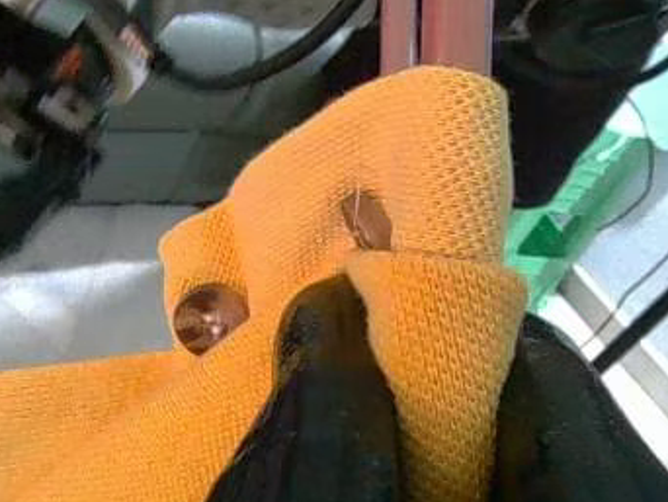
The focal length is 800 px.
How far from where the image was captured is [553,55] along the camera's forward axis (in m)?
0.36

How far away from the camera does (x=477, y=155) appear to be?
78 millimetres

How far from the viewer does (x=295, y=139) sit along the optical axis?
4.28 inches

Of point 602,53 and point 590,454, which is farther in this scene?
point 602,53

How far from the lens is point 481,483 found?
0.07 meters

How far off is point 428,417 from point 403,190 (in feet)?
0.08

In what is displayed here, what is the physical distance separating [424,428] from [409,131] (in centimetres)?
3.2

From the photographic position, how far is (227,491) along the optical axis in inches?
2.47

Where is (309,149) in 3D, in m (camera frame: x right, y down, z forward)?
(-0.003, -0.013, 0.106)

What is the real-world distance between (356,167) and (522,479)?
4.5 centimetres

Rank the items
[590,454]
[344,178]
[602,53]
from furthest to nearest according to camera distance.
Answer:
[602,53]
[344,178]
[590,454]

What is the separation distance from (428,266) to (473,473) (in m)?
0.02

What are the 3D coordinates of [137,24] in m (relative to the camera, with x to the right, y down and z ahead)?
(-0.073, -0.084, 0.299)

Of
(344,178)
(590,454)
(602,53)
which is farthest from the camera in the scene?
(602,53)

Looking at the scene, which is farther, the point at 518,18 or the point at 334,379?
the point at 518,18

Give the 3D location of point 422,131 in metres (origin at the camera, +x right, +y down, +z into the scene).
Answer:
(0.009, -0.012, 0.081)

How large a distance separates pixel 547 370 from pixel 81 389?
89mm

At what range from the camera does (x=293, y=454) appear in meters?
0.06

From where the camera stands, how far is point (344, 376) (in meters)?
0.07

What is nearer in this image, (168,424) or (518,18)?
(168,424)

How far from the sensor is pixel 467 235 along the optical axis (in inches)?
2.95

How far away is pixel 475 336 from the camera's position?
0.07 metres
